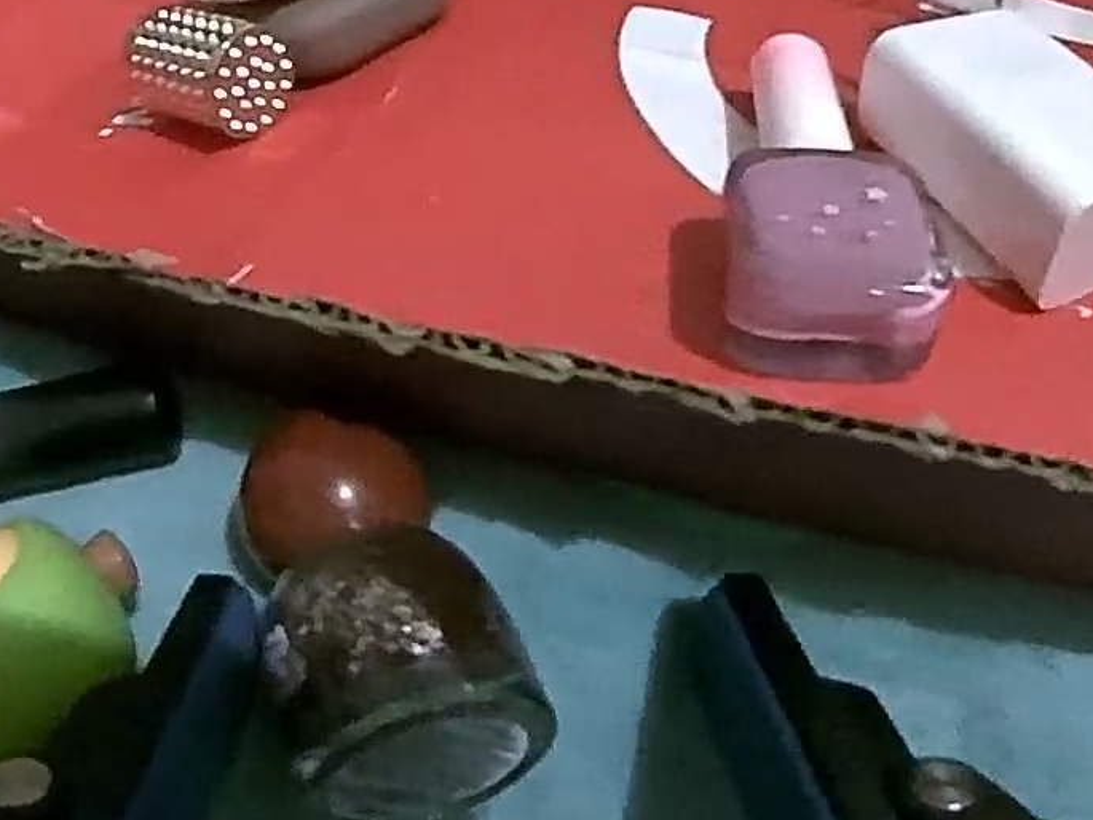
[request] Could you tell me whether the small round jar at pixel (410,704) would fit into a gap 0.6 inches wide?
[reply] Nope.
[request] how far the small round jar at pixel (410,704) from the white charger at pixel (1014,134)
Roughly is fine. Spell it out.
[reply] Five inches.
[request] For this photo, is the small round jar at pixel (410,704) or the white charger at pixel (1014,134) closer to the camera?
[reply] The small round jar.
